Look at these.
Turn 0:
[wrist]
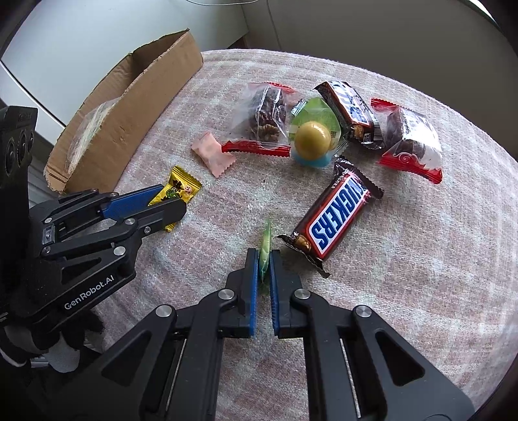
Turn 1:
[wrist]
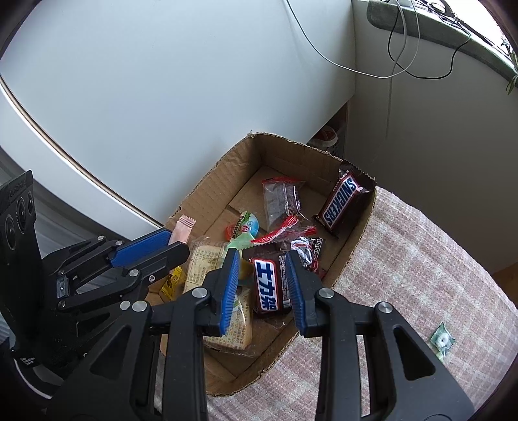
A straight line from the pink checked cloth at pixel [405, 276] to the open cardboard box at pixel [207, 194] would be 25.1 cm long.
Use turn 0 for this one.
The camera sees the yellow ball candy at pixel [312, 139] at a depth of 12.6 cm.
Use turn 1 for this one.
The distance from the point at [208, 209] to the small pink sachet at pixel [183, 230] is 9.7 cm.
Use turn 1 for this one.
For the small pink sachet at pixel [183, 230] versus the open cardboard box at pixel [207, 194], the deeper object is the open cardboard box.
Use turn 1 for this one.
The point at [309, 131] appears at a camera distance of 43.8 cm.
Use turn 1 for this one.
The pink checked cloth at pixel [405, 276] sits 16.8 cm from the camera.
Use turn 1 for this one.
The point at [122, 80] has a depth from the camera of 13.1 cm.
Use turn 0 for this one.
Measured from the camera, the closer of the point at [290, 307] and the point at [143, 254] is the point at [290, 307].
